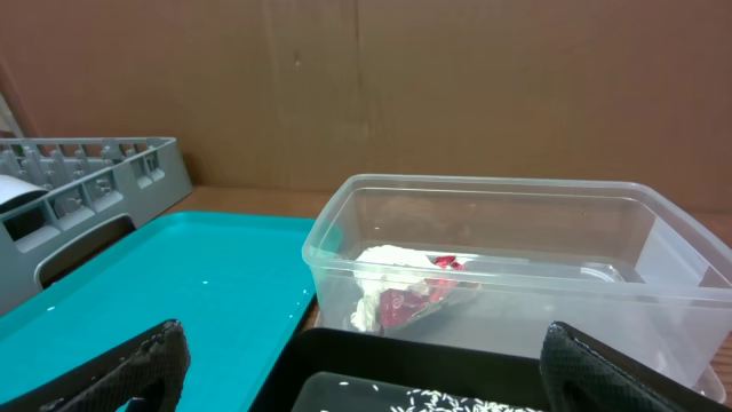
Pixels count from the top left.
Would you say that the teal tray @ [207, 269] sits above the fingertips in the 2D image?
yes
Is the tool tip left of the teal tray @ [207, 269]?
no
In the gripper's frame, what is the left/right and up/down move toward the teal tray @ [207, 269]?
left 194 mm and down 191 mm
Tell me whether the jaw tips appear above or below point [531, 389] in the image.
above
